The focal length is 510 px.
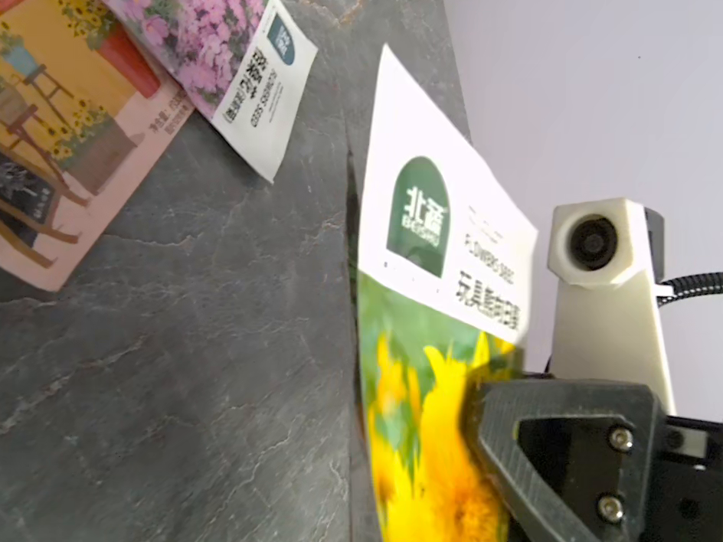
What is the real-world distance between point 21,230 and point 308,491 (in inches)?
6.46

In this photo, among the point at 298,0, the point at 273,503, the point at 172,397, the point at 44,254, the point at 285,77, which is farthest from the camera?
the point at 298,0

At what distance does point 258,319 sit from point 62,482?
10.5 centimetres

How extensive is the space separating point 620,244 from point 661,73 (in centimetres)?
48.7

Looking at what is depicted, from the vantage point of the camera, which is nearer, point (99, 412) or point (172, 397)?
point (99, 412)

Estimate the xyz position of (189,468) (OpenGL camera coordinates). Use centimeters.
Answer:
(-6.6, -7.2, -19.9)

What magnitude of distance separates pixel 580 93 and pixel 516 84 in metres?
0.072

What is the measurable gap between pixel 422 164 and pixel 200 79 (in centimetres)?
15.4

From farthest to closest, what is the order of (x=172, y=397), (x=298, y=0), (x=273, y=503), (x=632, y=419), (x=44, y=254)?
(x=298, y=0)
(x=273, y=503)
(x=172, y=397)
(x=44, y=254)
(x=632, y=419)

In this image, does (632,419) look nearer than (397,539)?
No

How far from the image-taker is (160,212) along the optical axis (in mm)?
214

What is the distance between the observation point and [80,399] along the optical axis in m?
0.171

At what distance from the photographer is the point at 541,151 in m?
0.614

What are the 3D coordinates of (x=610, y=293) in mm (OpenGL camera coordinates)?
(89, -8, -180)

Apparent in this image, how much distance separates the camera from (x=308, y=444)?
25.9cm

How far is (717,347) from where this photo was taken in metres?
0.545

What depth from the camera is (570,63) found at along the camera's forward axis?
0.595 meters

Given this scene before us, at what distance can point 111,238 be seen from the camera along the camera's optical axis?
0.192 m

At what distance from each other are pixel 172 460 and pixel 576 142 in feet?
1.823

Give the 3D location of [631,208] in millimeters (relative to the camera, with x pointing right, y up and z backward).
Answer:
(94, 20, -177)

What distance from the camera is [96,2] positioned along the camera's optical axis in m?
0.208

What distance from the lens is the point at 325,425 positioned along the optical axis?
274 mm

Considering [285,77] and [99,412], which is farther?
[285,77]
